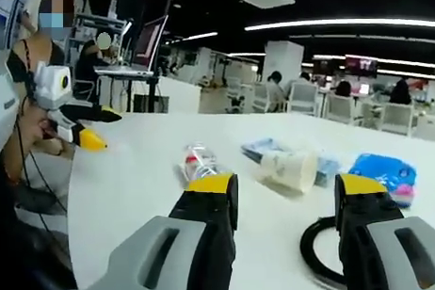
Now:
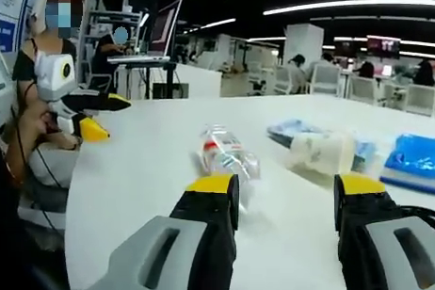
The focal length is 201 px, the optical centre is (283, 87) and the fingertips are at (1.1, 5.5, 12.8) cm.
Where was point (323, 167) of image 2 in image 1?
[288, 180]
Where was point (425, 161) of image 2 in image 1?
[382, 177]
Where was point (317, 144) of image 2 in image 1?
[282, 161]
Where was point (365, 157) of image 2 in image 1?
[327, 173]
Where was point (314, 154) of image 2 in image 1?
[279, 170]
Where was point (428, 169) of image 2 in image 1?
[385, 184]
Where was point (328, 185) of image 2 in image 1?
[292, 196]
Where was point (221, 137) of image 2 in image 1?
[201, 152]
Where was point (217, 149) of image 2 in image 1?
[197, 162]
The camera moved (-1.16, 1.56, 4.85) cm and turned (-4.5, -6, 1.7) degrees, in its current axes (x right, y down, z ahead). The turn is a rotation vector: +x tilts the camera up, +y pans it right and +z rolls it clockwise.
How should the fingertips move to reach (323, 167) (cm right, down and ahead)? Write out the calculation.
Same point in image 1: (288, 180)
Lens distortion: too large to triangulate
Depth ≈ 25.8 cm
Right of the camera ≈ 5.6 cm
Down from the camera ≈ 11.0 cm
Offset = (right, down, depth) - fingertips = (5.6, 11.0, 25.8) - (1.1, 5.5, 12.8) = (4.5, 5.5, 13.0) cm
If I closed now, would that point be between the fingertips? no
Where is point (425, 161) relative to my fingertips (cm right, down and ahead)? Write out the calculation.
Same point in image 1: (382, 177)
Lens distortion: too large to triangulate
Depth ≈ 23.2 cm
Right of the camera ≈ 21.4 cm
Down from the camera ≈ 11.1 cm
Offset = (right, down, depth) - fingertips = (21.4, 11.1, 23.2) - (1.1, 5.5, 12.8) = (20.3, 5.6, 10.4) cm
If I closed now, would that point be between the fingertips? no
